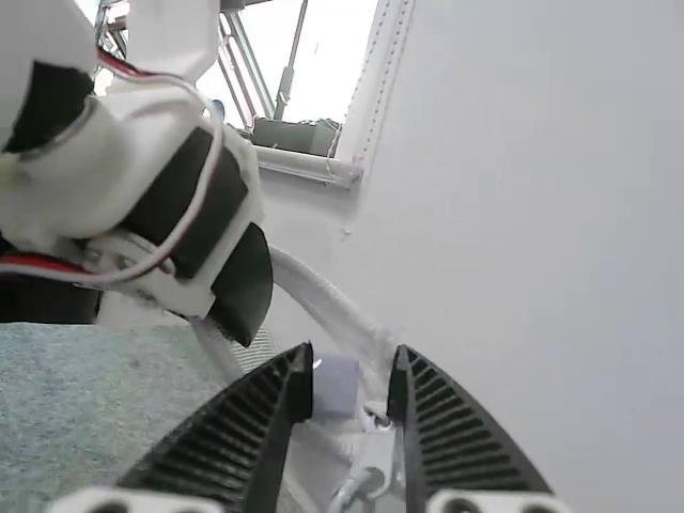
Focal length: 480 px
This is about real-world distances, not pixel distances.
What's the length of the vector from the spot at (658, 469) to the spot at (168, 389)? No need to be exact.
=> Approximately 0.42 m.
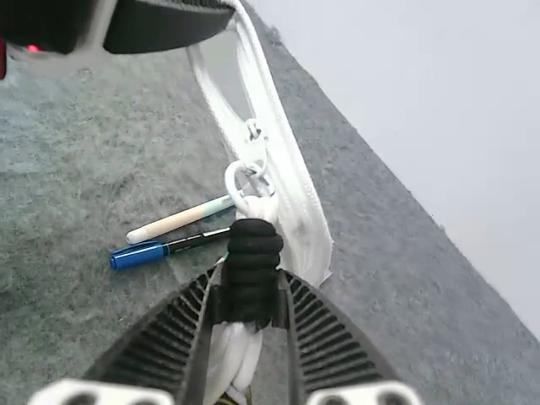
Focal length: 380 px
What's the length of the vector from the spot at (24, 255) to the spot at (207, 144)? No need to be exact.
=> Approximately 0.20 m.
